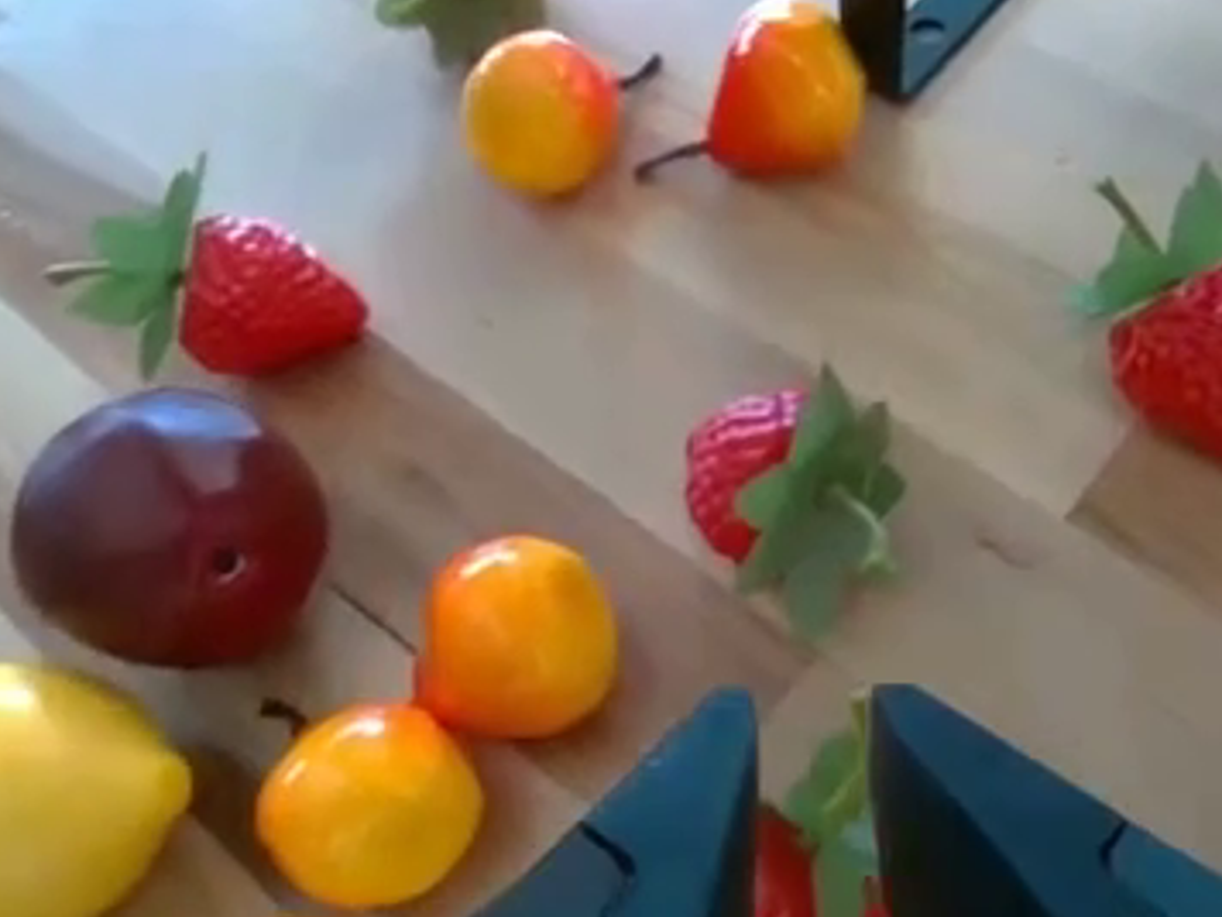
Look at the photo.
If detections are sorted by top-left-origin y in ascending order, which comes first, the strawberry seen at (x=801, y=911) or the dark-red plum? the dark-red plum
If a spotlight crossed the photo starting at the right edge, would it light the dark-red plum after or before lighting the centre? after
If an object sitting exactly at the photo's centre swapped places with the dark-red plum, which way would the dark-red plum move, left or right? right
